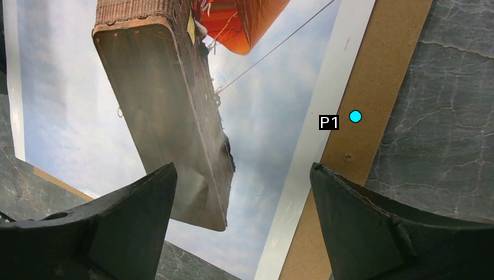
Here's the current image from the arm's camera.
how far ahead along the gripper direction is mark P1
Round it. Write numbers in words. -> two centimetres
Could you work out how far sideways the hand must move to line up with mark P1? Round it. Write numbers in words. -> six centimetres to the right
